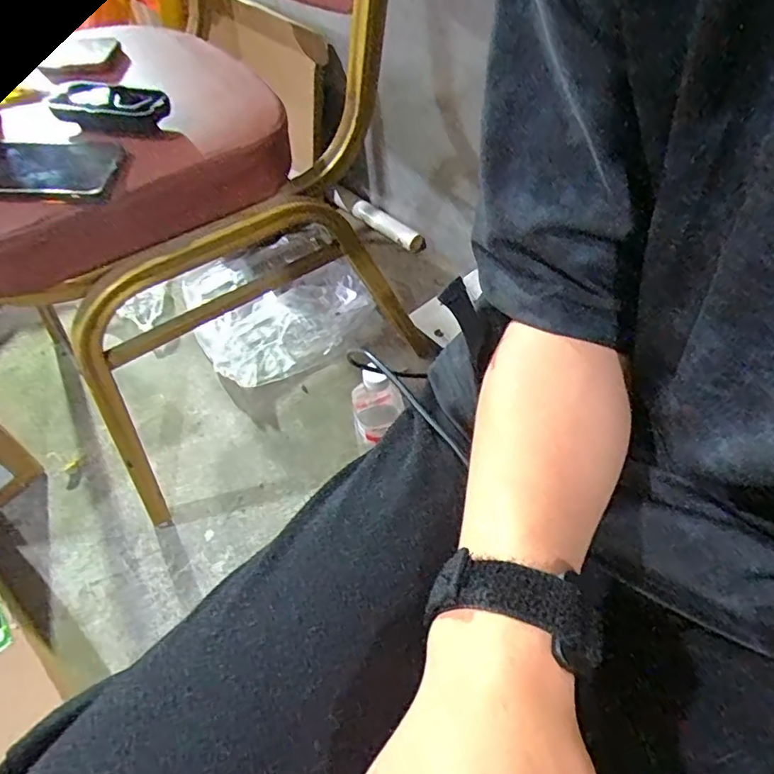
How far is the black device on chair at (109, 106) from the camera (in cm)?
49.8
